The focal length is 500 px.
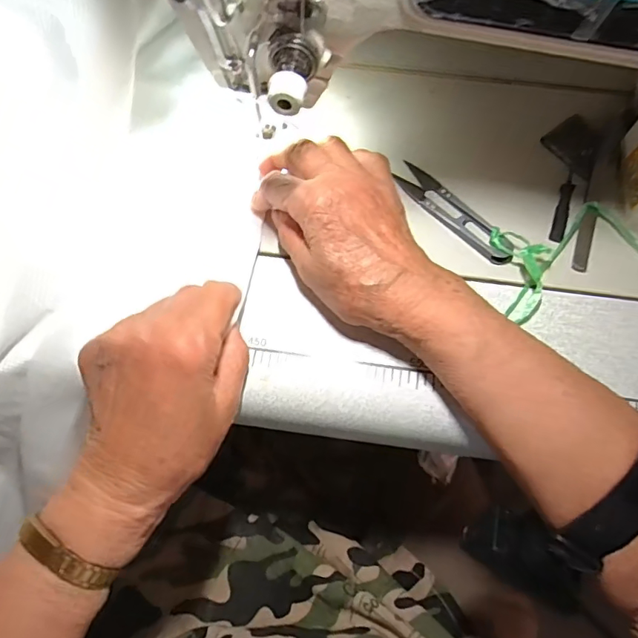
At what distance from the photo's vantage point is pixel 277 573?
1.425ft

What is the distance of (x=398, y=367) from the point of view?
0.305m

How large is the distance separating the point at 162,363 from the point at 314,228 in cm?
11.2

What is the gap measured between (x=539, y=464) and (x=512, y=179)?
0.653ft

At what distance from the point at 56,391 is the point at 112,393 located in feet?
0.320

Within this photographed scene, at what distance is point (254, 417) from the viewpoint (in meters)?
0.308

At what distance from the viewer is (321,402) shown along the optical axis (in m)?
0.300

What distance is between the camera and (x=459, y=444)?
0.302 m

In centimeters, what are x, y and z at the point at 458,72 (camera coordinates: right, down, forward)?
(10.9, -19.3, 39.2)

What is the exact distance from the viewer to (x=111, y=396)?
0.790 feet

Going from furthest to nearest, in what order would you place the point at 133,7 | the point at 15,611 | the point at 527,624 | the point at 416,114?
the point at 527,624
the point at 416,114
the point at 133,7
the point at 15,611

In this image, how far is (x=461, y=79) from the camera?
0.390m

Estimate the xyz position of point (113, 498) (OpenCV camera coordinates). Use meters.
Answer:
(-0.097, 0.085, 0.236)

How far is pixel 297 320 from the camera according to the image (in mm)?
317

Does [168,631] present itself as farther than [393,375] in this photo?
Yes

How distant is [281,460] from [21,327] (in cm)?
42.3

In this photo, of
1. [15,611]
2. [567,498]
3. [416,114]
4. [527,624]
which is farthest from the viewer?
[527,624]

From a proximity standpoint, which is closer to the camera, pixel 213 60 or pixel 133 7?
pixel 213 60

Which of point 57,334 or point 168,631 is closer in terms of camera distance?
point 57,334

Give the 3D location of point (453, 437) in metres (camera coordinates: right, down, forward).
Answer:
(0.081, 0.071, 0.300)

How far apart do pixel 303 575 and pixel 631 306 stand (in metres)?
0.327

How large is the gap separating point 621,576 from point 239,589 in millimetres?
312

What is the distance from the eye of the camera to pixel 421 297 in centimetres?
27.3
